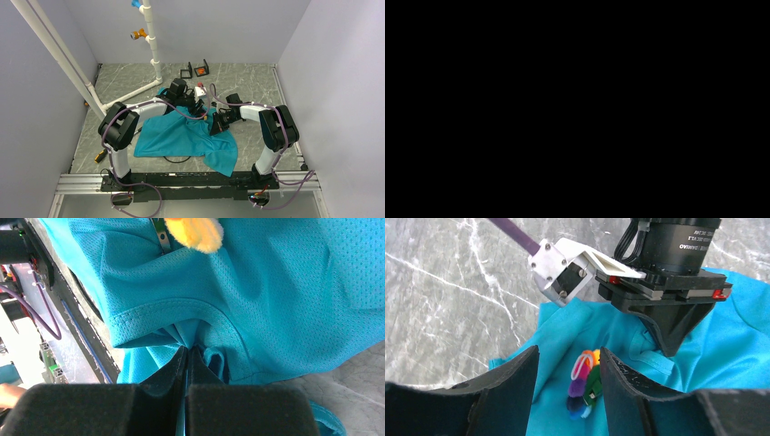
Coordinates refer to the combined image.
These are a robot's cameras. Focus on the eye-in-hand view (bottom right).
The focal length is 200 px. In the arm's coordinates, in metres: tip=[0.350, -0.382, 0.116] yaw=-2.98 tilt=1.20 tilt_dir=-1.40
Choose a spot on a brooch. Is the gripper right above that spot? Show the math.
Brooch: pixel (585, 383)
Going straight down, the gripper lands at: (574, 365)
Offset right in the picture ≈ 0.013 m
Offset up in the picture ≈ -0.022 m
Picture right, in the arm's axes = (cos(yaw), sin(yaw)) = (cos(-2.98), sin(-2.98)) = (-0.987, -0.161)
Picture up, in the arm's axes = (-sin(yaw), cos(yaw)) = (0.161, -0.987)
Move = offset right × picture right + offset up × picture up = 0.013 × (-0.987, -0.161) + (-0.022) × (0.161, -0.987) = (-0.016, 0.020) m
New position = tip + move = (0.350, -0.382) + (-0.016, 0.020) = (0.334, -0.362) m
Distance to move = √((-0.016)² + 0.020²) = 0.026 m
Lined up (within 0.02 m)? 0.026 ≥ 0.02, so no
